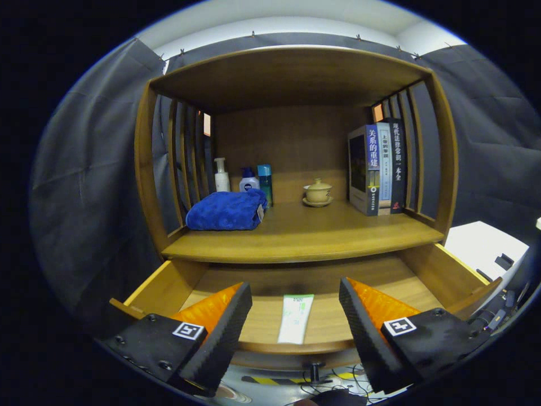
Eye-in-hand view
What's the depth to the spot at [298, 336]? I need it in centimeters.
22.3 centimeters

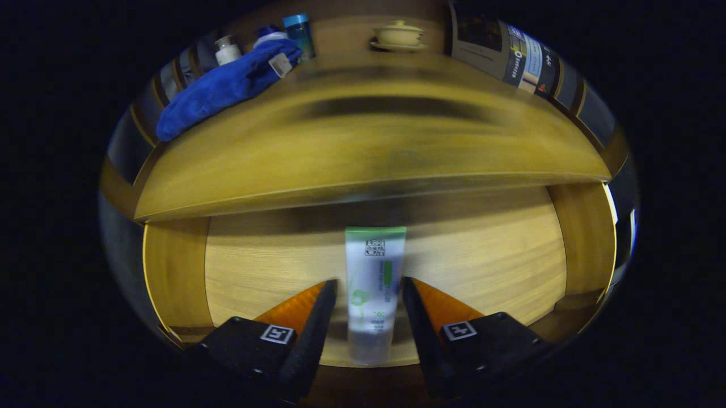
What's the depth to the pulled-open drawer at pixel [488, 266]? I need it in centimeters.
14.7 centimeters

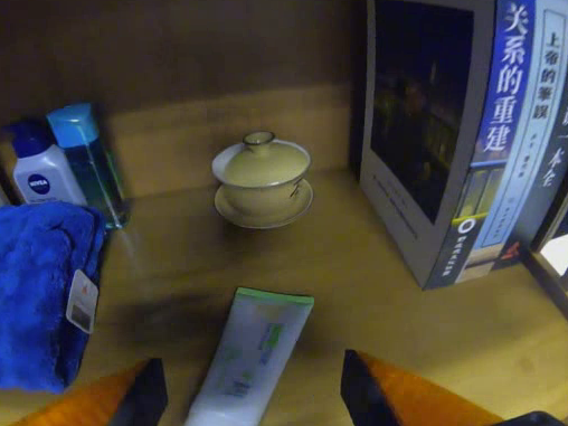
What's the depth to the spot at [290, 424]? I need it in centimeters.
21.3 centimeters

